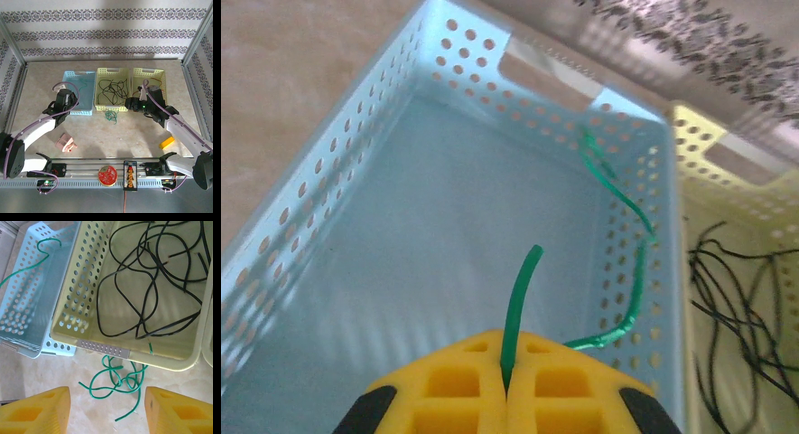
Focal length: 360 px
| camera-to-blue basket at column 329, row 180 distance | 19 centimeters |
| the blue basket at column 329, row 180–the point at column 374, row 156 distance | 7 centimeters |
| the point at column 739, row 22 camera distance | 40 centimeters |
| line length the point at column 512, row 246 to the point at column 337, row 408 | 15 centimeters |
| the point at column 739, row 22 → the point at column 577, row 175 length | 28 centimeters |
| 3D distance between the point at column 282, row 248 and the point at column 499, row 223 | 15 centimeters |
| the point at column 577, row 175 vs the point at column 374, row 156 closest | the point at column 374, row 156 |
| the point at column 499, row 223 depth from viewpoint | 27 centimeters |
